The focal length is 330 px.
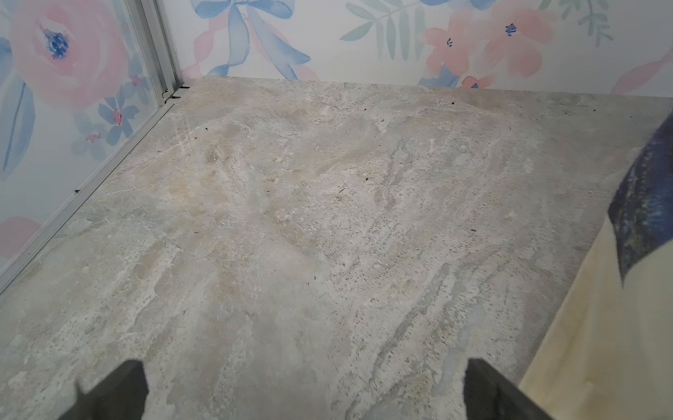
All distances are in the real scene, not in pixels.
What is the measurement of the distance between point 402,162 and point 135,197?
0.241m

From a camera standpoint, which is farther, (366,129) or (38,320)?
(366,129)

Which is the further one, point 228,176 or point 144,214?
point 228,176

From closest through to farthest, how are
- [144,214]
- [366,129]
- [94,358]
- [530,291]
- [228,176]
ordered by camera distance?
1. [94,358]
2. [530,291]
3. [144,214]
4. [228,176]
5. [366,129]

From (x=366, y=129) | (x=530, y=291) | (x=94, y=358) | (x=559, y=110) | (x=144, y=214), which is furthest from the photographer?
(x=559, y=110)

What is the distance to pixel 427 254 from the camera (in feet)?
0.807

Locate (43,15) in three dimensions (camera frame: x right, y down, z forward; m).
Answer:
(-0.280, -0.174, 0.281)

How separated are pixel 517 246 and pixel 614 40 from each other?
321 millimetres

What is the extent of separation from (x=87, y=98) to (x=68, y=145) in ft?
0.185

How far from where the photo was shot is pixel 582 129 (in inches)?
14.13

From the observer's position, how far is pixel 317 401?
17.9 centimetres

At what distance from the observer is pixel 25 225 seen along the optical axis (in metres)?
0.292

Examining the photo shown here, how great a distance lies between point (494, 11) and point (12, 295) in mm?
519

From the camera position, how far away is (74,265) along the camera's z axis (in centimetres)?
22.7

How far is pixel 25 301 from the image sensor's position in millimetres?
208

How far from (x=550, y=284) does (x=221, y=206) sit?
0.241 meters

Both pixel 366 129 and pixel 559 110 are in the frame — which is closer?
pixel 366 129

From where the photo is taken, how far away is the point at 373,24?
40.8 centimetres

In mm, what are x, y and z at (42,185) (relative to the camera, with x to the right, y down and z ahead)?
(-292, -22, 304)

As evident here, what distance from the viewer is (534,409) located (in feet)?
0.264

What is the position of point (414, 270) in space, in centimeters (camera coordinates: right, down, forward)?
(5.1, 3.7, 23.6)

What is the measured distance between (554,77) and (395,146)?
0.832 feet

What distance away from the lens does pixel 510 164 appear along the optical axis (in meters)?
0.318
